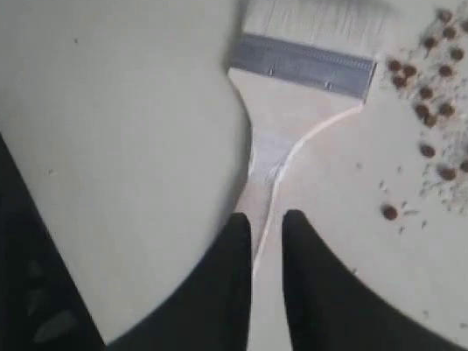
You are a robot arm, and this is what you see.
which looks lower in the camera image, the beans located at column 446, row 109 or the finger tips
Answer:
In the camera image, the finger tips appear lower than the beans located at column 446, row 109.
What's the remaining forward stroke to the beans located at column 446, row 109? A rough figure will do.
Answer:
15 cm ahead.
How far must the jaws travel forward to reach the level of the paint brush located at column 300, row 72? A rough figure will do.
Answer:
18 cm in the pointing direction.
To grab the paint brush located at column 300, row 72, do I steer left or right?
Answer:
The paint brush located at column 300, row 72? right.
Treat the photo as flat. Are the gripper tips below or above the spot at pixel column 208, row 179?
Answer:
The gripper tips appear below the spot at pixel column 208, row 179 in the photo.
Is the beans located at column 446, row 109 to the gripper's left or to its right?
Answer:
The beans located at column 446, row 109? right.
